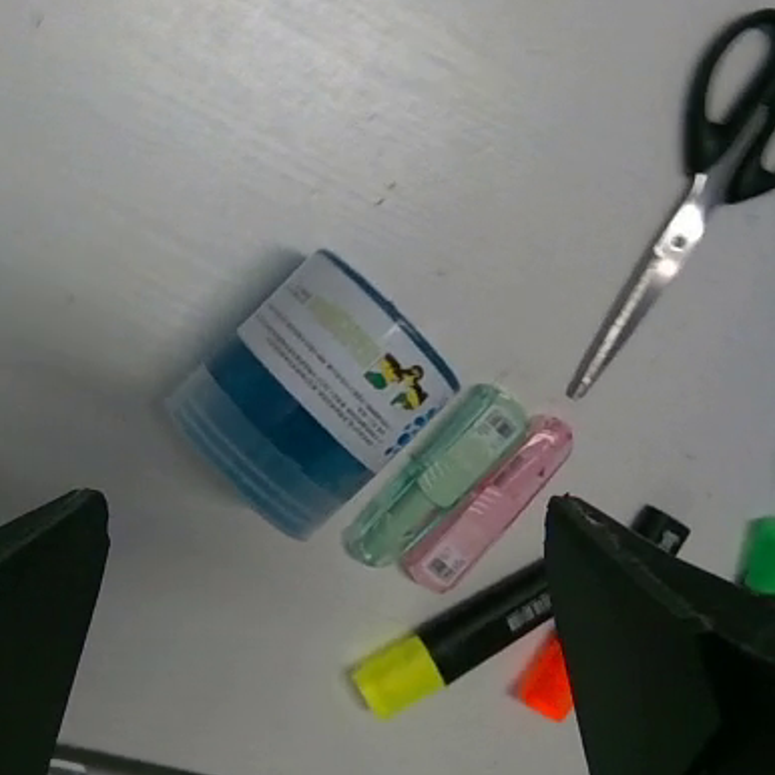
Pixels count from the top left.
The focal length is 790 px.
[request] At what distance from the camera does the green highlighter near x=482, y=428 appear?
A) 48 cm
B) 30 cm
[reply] B
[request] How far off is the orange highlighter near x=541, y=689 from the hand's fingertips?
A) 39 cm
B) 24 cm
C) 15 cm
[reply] B
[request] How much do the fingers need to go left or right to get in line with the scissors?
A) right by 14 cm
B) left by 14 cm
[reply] A
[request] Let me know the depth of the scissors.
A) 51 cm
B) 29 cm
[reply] B
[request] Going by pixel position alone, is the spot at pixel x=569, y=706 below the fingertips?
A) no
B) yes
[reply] B
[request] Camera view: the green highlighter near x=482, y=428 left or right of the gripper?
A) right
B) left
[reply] A
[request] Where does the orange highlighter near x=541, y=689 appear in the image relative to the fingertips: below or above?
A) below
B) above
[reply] A
